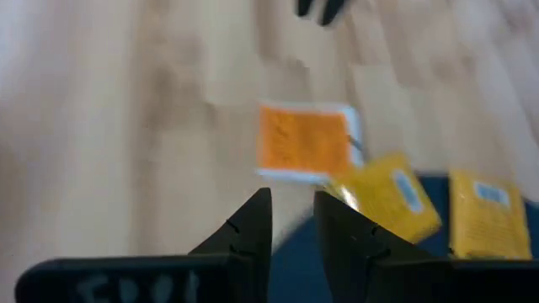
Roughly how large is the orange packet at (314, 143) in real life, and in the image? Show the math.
Real size ≈ 8.6 cm
Edge pixels: (258, 142), (361, 144)
Size in pixels = √((361 − 258)² + (144 − 142)²) = 103 px
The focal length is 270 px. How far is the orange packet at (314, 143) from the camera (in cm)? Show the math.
Depth = focal length × real size ÷ size in pixels = 270 × 8.6 ÷ 103 = 22.5 cm
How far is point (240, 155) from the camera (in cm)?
20.4
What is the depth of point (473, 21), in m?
0.307
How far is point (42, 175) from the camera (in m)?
0.176
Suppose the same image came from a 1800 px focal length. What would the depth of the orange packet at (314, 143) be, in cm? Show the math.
Depth = focal length × real size ÷ size in pixels = 1800 × 8.6 ÷ 103 = 150.3 cm
